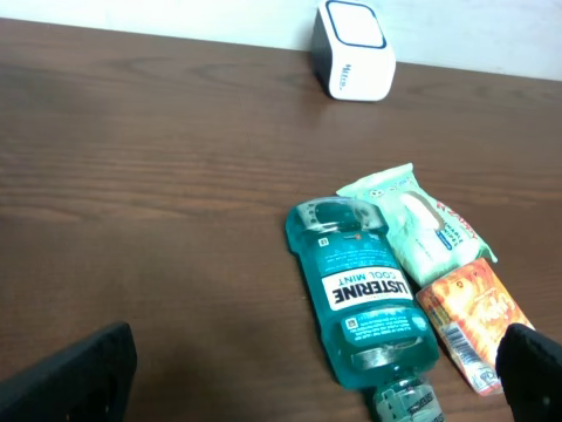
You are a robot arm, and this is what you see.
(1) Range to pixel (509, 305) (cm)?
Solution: 22.9 cm
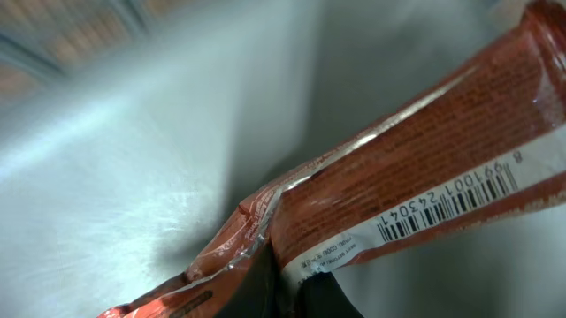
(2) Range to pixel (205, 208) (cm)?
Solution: 13.5 cm
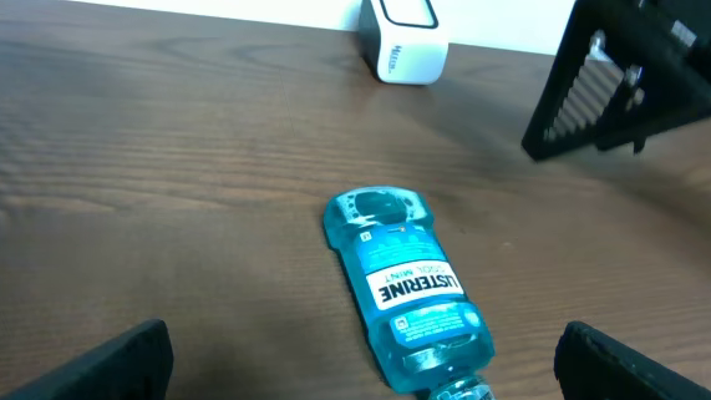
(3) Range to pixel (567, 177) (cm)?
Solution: 42.4 cm
